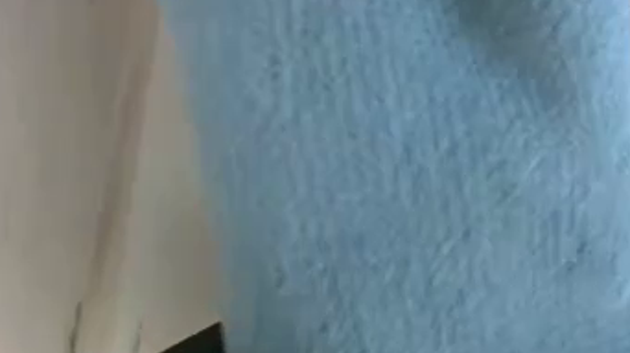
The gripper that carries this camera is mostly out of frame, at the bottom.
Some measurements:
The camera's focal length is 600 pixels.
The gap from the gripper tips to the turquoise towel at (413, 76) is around 51 mm.
